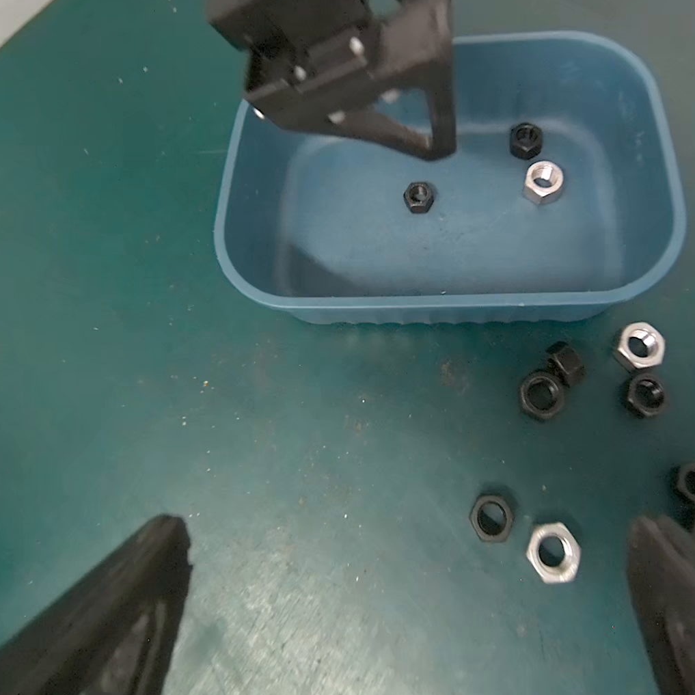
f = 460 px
With fingers that open to 5 centimeters, is the silver nut at (560, 573) narrow enough for the gripper to close around it?
Yes

vertically in the picture, does the silver nut at (560, 573) go down or up to reach the blue-grey storage box at (328, 251)?
up

When the black nut at (524, 137) is moved to the blue-grey storage box at (328, 251), is the motion up or down in the image?
down

